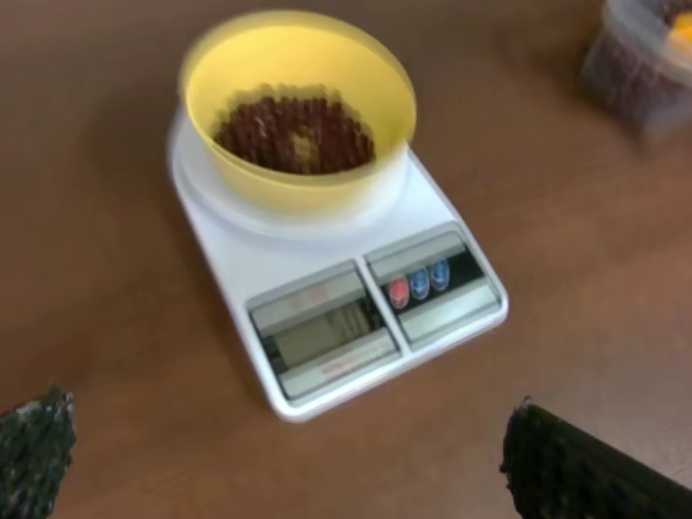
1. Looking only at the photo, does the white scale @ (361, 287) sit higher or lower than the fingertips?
Higher.
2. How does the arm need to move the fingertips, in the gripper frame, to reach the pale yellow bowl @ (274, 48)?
1.3 centimetres to the left, 6.3 centimetres up and 23.3 centimetres forward.
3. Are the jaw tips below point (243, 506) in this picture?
No.
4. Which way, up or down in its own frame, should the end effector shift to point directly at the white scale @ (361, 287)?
Down.
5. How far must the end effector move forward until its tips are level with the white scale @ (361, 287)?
15.8 centimetres.
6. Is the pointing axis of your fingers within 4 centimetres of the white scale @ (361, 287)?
No.
